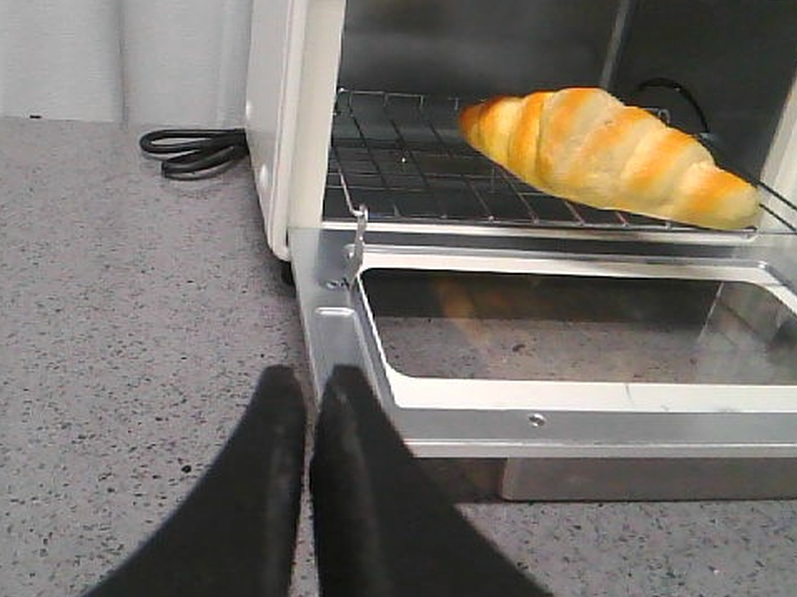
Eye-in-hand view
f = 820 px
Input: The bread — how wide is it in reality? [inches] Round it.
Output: Around 2 inches
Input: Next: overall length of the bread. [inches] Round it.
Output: Around 6 inches
